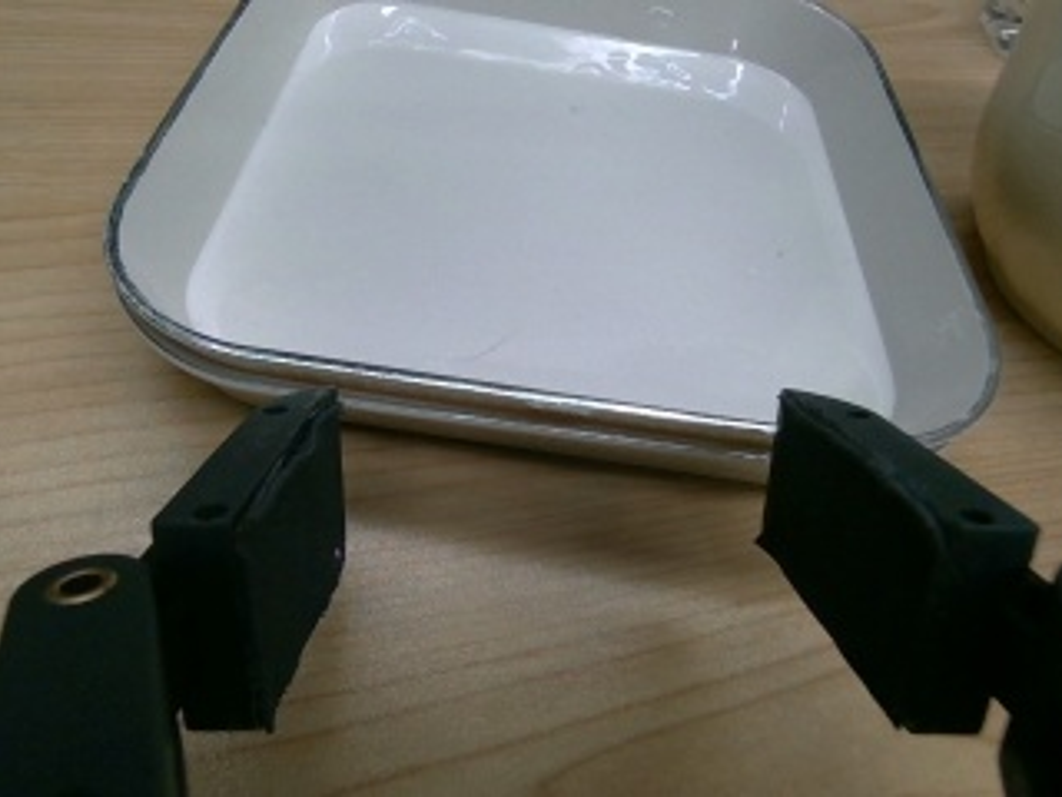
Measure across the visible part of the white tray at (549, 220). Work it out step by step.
Actual size ≈ 15.3 cm
Edge pixels: (111, 239), (950, 239)
Size in pixels = 950 − 111 = 839 px
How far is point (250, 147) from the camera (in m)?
0.157
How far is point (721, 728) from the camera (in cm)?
10.6
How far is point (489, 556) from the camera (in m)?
0.118
